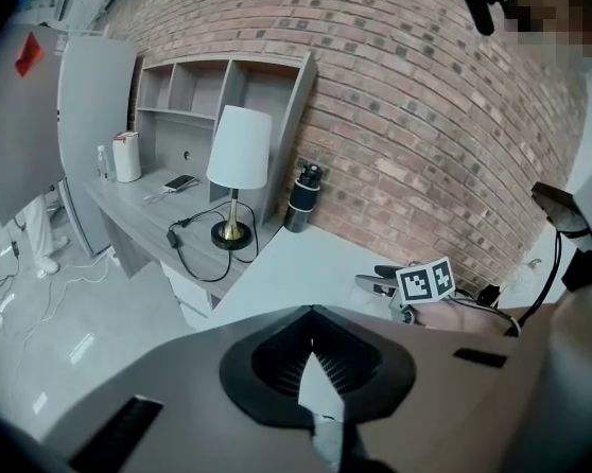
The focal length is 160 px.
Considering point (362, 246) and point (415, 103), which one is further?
point (362, 246)

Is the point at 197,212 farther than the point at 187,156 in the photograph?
No

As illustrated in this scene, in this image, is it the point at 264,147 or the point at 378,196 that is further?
the point at 378,196

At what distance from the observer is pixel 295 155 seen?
578mm

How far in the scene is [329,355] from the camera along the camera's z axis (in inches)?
3.48

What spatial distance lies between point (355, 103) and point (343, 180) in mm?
282

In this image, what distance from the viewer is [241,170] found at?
336mm

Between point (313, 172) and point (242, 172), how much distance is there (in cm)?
23.8

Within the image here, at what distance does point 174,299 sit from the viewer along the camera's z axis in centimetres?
91.3

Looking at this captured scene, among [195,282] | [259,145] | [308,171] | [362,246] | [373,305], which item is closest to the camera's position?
[259,145]

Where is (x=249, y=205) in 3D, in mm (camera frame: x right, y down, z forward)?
(-211, -141, 712)

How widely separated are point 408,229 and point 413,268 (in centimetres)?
44.0

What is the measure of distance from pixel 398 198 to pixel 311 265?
416 mm

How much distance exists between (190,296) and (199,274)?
23.3cm

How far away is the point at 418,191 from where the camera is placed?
1.608 feet

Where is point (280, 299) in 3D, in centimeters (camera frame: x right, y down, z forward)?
(-3.9, 15.4, 37.9)

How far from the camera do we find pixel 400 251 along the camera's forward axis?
2.076ft

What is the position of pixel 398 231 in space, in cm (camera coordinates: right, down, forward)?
(42.6, -1.7, 59.3)

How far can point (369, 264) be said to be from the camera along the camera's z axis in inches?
23.37

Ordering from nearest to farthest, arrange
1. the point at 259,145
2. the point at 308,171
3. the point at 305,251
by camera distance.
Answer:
1. the point at 259,145
2. the point at 308,171
3. the point at 305,251

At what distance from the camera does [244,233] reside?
1.731ft

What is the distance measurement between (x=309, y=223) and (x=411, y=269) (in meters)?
0.50

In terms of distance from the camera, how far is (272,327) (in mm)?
79
